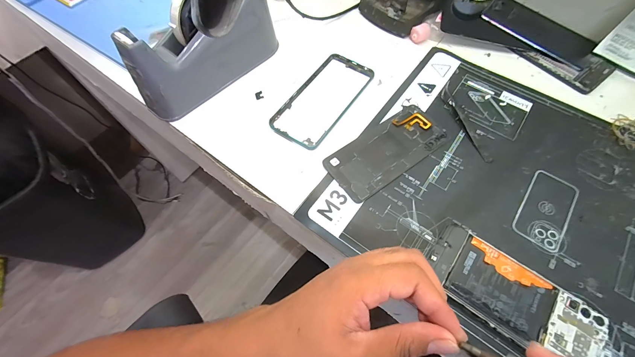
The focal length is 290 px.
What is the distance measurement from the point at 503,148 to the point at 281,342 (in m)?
0.327

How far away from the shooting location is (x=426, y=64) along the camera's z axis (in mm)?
414

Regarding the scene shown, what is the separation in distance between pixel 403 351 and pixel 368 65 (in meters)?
0.363

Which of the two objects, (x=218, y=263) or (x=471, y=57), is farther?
(x=218, y=263)

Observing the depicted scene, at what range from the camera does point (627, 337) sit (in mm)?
255

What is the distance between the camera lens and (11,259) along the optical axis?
107.8 centimetres

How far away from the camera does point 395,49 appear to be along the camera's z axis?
1.426 ft

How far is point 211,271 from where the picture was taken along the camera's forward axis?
1.057m

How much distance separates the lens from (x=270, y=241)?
111.0 centimetres

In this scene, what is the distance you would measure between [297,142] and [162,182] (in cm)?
110.3

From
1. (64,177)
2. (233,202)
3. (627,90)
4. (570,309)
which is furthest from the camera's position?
(233,202)

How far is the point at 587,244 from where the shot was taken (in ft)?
0.954

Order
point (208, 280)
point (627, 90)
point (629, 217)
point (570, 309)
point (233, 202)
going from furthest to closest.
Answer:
1. point (233, 202)
2. point (208, 280)
3. point (627, 90)
4. point (629, 217)
5. point (570, 309)

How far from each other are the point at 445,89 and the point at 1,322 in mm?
1570

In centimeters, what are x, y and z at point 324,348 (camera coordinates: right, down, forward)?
(0.4, 10.9, 18.3)

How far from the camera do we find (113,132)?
1.340 m

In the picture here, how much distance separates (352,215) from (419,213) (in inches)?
2.87

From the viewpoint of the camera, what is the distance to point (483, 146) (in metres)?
0.344

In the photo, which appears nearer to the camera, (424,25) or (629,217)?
(629,217)

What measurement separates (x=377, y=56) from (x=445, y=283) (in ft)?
1.057

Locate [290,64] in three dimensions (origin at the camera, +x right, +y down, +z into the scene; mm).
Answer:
(-40, -168, 417)

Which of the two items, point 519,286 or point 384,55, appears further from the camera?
point 384,55

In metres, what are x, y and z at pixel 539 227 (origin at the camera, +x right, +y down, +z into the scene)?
(0.235, 0.052, 0.302)
